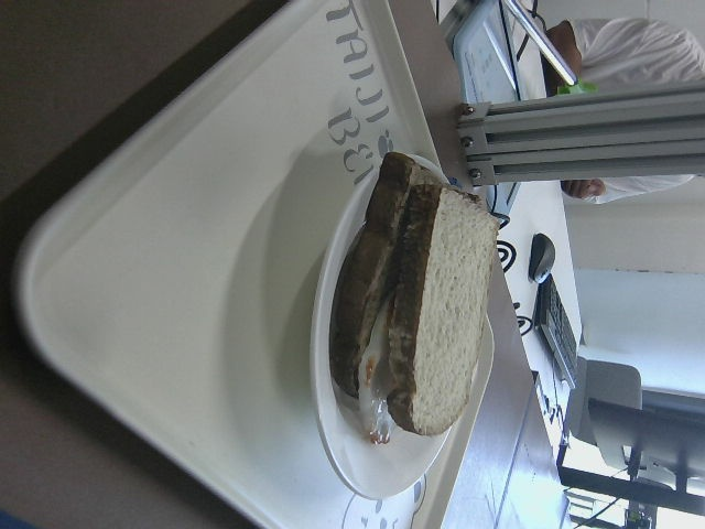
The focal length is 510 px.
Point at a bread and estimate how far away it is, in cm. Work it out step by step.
Pixel: (438, 309)
Edges: (421, 433), (456, 191)
Apparent span = √((456 − 421)² + (433 − 191)²) = 245 px
Real span ≈ 13.4 cm
Distance from the camera = focal length × real span / apparent span = 510 × 13.4 / 245 = 27.9 cm
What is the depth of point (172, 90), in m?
0.195
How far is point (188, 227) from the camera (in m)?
0.205
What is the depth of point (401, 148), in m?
0.354
